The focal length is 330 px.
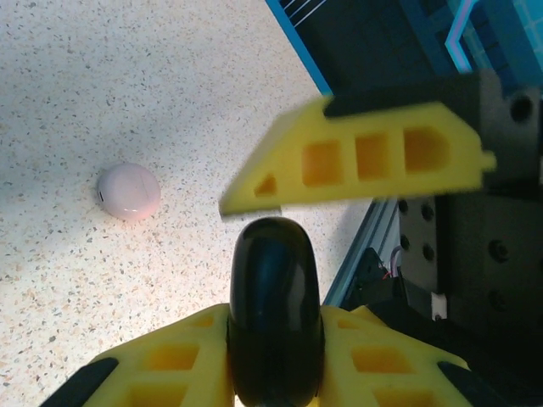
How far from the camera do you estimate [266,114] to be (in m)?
0.466

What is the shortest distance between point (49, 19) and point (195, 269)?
0.254m

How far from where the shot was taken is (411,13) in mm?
536

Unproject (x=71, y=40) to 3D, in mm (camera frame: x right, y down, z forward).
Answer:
(-179, -146, 293)

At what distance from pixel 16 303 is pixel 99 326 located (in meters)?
0.055

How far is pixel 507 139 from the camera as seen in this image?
0.075m

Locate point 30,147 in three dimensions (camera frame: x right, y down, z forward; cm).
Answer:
(-17.9, -4.2, 24.3)

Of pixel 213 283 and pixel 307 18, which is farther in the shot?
pixel 307 18

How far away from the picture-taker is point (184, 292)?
29.3cm

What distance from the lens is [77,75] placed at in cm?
28.7

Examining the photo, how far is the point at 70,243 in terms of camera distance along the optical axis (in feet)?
0.794

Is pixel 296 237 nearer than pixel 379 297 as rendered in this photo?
Yes

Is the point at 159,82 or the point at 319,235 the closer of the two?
the point at 159,82

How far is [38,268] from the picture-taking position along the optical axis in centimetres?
22.3

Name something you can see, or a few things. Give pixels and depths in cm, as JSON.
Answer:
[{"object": "black charging case", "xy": [274, 314], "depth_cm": 6.5}]

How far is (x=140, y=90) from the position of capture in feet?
1.076

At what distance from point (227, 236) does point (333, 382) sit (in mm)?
294

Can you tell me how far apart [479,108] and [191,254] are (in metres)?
0.277
